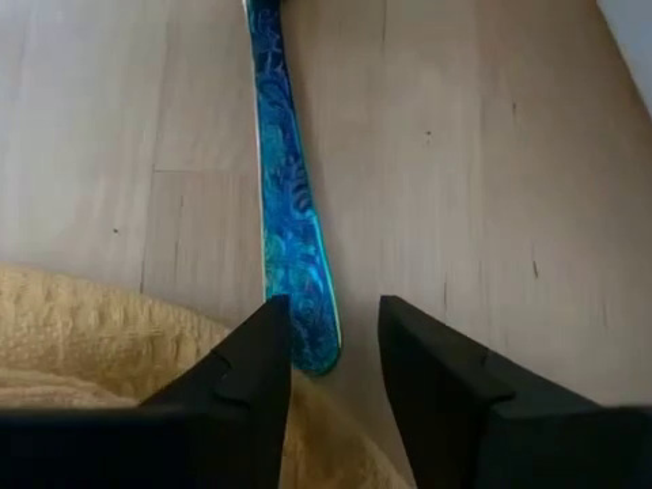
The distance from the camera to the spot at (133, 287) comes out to 11.9 cm.
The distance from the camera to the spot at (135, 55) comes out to 13.4 cm.
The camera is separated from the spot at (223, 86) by 13.2 cm.
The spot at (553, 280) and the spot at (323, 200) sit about 6.6 cm from each other.
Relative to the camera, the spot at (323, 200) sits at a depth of 12.5 cm.
